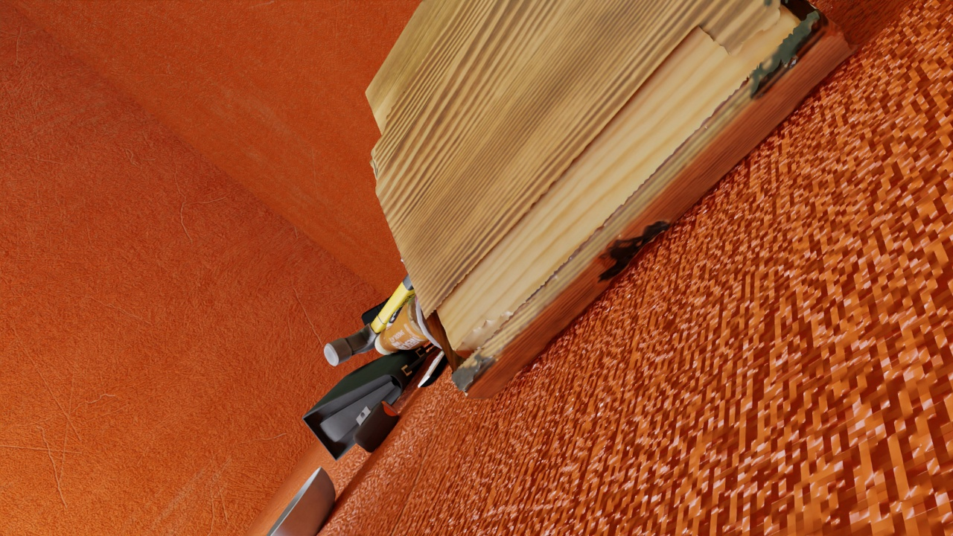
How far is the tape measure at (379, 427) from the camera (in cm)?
81.6
